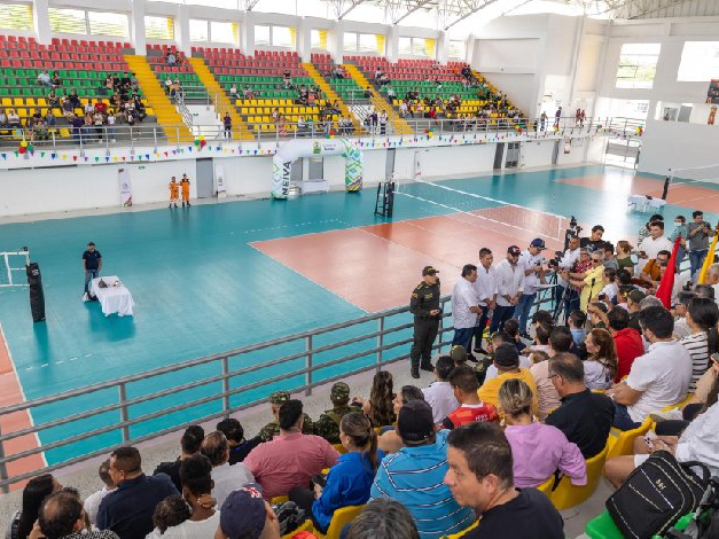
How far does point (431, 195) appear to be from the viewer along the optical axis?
27197mm

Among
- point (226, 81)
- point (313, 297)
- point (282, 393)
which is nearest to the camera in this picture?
point (282, 393)

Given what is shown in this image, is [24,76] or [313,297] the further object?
[24,76]

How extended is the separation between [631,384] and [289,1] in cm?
3094

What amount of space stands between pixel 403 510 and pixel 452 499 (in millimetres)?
1178

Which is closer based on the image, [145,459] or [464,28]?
[145,459]

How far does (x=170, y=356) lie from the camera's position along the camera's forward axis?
1083 cm

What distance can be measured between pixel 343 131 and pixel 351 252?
11556 millimetres

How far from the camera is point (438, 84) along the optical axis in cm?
3602

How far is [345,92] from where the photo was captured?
31.6m

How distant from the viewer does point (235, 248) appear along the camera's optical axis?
17666 mm

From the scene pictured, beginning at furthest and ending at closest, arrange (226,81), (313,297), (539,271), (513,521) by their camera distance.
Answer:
(226,81) > (313,297) > (539,271) > (513,521)

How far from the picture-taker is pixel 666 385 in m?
5.30

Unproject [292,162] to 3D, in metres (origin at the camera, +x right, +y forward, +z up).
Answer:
(-3.00, 25.57, 4.82)

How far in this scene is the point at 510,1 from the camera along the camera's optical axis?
37.3 metres

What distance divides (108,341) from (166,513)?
885cm

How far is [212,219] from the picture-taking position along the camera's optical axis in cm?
2095

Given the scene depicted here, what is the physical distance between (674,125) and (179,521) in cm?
3768

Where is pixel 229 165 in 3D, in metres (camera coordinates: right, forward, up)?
(-5.64, 24.60, 4.51)

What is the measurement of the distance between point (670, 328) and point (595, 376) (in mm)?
851

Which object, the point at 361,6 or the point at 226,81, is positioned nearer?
the point at 226,81

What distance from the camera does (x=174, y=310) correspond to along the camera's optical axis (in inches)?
510

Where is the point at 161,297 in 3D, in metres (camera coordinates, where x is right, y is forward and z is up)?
(-4.80, 13.62, -0.68)
